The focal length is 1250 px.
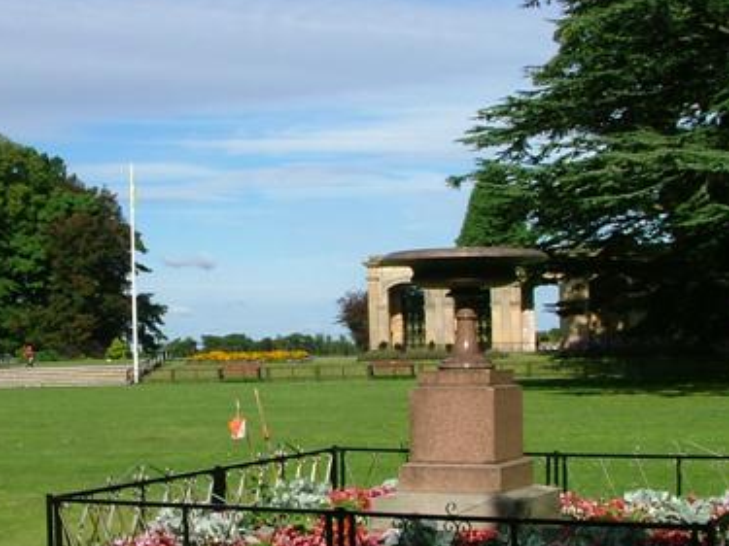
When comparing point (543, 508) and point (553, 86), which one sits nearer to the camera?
point (543, 508)

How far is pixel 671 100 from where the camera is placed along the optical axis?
31913 millimetres

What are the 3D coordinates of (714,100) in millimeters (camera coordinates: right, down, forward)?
(8074, -3986, 29589)

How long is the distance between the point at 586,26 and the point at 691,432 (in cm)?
1222

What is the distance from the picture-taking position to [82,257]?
74.9 metres

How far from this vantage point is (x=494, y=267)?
11.0 metres

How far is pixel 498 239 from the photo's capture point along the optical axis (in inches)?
1313

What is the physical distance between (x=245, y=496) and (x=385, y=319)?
6411 cm

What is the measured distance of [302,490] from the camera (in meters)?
12.0

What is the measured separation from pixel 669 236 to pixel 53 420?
53.6 ft

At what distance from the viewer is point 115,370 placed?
56.7 meters

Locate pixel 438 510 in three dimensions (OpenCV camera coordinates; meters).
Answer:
(0.62, 1.98, 10.38)

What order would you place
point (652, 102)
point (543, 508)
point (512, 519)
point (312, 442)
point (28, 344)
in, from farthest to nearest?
1. point (28, 344)
2. point (652, 102)
3. point (312, 442)
4. point (543, 508)
5. point (512, 519)

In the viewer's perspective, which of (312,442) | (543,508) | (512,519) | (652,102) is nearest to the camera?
(512,519)

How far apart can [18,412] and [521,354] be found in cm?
3276

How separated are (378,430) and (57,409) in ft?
42.8

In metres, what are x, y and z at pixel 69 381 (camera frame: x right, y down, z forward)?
(-13.29, 4.89, 55.26)

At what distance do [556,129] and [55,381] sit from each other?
30.7 meters

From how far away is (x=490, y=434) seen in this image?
10.6m

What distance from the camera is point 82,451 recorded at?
19764mm

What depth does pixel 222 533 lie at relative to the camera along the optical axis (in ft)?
32.9

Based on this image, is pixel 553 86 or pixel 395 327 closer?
pixel 553 86

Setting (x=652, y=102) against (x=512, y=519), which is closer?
(x=512, y=519)
